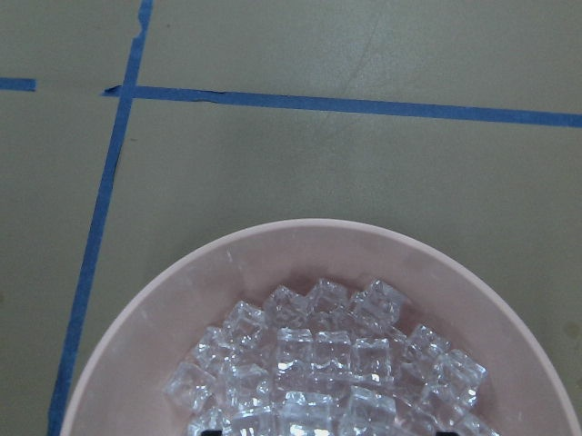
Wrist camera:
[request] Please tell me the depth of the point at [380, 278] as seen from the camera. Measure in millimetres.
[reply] about 218 millimetres
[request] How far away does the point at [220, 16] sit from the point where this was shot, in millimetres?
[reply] about 322 millimetres
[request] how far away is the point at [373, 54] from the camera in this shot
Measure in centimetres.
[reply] about 30.8 centimetres
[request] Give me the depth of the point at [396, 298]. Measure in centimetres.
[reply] about 22.3 centimetres
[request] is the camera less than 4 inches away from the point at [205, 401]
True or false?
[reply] false
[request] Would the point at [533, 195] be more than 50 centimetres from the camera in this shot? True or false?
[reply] false
